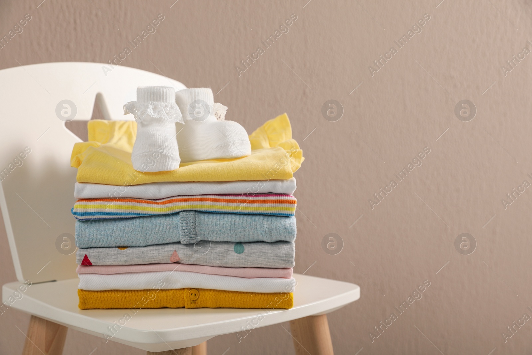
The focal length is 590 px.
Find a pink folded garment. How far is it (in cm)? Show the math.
Position in the image: (191, 269)
Endpoints: (77, 267), (291, 272)
Apparent span = √((291 - 77)² + (272 - 267)²) = 214 px
Actual span ≈ 18.9 cm
Depth = focal length · actual span / apparent span = 590 · 18.9 / 214 = 52.1 cm
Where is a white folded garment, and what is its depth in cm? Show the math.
Position in the image: (182, 189)
Endpoints: (74, 192), (294, 186)
Apparent span = √((294 - 74)² + (192 - 186)²) = 220 px
Actual span ≈ 19.3 cm
Depth = focal length · actual span / apparent span = 590 · 19.3 / 220 = 51.8 cm
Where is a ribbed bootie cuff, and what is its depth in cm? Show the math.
Position in the image: (156, 94)
Endpoints: (137, 93), (174, 95)
Apparent span = √((174 - 137)² + (95 - 93)²) = 37 px
Actual span ≈ 3.5 cm
Depth = focal length · actual span / apparent span = 590 · 3.5 / 37 = 55.8 cm
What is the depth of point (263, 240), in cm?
51.6
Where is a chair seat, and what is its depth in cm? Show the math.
Position in the image: (178, 319)
Endpoints: (2, 300), (358, 298)
Apparent span = √((358 - 2)² + (300 - 298)²) = 356 px
Actual span ≈ 30.7 cm
Depth = focal length · actual span / apparent span = 590 · 30.7 / 356 = 50.9 cm
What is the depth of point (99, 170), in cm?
52.9
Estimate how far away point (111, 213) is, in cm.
52.5
